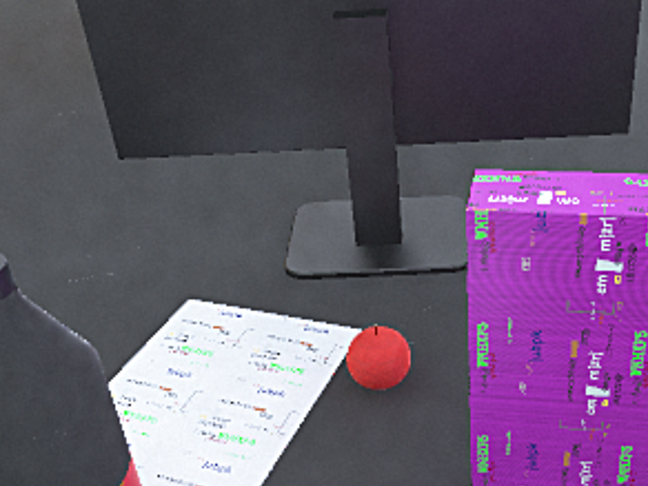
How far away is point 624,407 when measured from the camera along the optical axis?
57.5 centimetres

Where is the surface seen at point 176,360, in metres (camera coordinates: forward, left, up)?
(0.906, 0.149, -0.121)

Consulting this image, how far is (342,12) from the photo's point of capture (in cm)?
91.9

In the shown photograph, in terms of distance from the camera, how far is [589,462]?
0.609 metres

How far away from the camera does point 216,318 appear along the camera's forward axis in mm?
962

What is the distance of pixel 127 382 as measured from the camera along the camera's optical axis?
2.902 feet

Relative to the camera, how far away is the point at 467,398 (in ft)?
2.643

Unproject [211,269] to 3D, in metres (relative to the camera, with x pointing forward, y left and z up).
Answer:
(1.049, 0.131, -0.032)

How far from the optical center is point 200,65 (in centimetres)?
97.0

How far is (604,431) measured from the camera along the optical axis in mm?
591

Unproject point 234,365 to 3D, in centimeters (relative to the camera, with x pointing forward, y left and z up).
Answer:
(88.9, 9.0, -12.4)

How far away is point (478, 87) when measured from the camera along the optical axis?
0.954 meters

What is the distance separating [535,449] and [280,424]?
0.272 meters
